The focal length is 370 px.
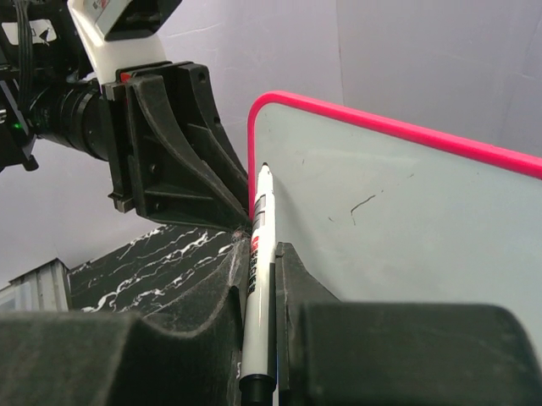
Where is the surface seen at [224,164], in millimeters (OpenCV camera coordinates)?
(-33, -27, 263)

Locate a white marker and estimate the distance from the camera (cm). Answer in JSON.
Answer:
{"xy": [260, 228], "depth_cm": 15.4}

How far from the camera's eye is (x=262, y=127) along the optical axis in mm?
224

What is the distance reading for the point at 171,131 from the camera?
0.237 m

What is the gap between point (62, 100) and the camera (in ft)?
0.874

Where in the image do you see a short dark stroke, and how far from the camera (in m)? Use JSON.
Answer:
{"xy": [362, 203], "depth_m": 0.189}

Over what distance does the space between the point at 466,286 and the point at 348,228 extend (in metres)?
0.064

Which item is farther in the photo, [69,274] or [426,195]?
[69,274]

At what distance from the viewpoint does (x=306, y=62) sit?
2.655 ft

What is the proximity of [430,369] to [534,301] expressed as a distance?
0.484 ft

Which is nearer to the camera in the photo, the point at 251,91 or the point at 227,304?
the point at 227,304

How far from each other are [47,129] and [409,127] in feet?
0.861

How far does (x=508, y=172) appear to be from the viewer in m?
0.135

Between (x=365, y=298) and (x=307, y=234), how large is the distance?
5.0 cm

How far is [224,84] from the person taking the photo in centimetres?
74.0

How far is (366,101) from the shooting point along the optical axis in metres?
0.846

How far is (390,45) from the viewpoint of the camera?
2.317 ft

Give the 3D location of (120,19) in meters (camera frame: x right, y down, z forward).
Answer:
(-0.087, -0.106, 0.215)

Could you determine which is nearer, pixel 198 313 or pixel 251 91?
pixel 198 313
